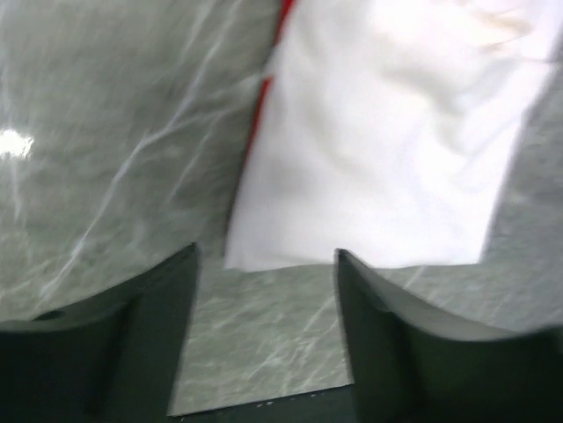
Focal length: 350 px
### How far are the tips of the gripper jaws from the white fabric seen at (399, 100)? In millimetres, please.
Roughly 155 mm

